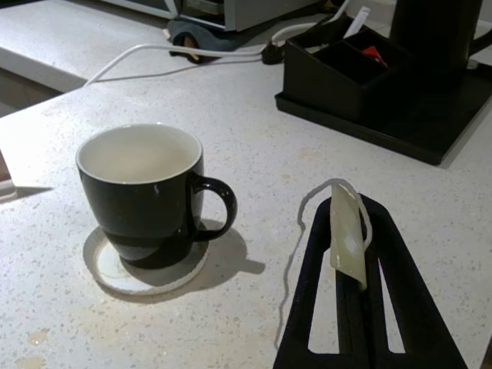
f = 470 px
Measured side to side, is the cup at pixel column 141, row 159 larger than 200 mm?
No
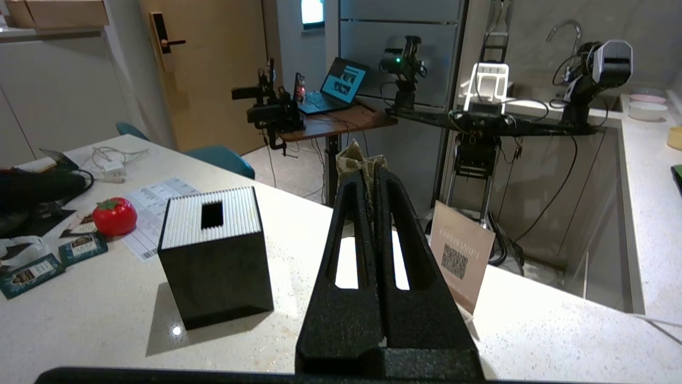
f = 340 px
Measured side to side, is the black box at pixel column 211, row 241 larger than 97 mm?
Yes
